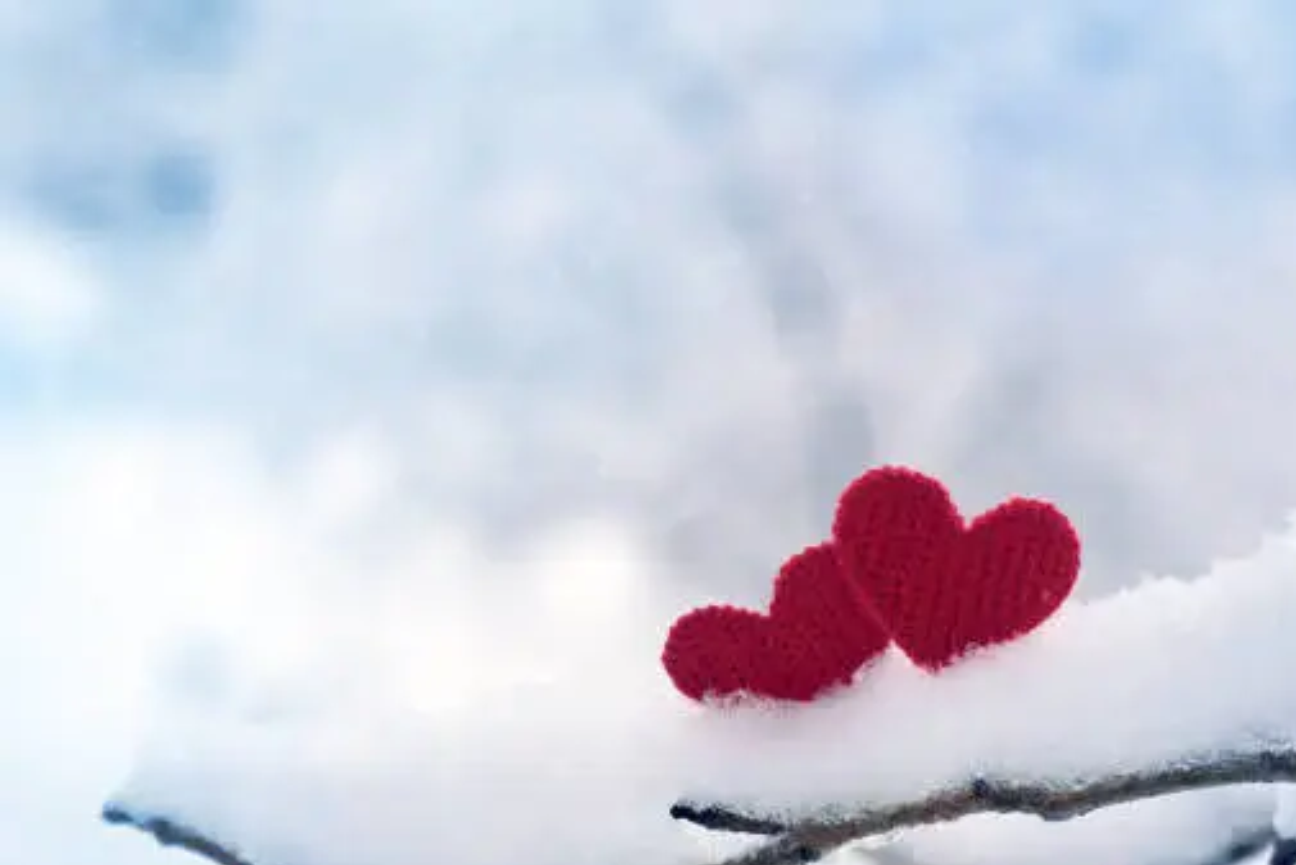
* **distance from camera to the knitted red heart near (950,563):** 30 centimetres
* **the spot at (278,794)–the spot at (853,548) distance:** 10 centimetres
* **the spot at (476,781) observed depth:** 31 centimetres
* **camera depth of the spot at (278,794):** 31 centimetres
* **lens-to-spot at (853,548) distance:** 30 centimetres
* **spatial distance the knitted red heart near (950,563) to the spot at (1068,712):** 3 centimetres
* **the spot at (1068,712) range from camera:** 29 centimetres
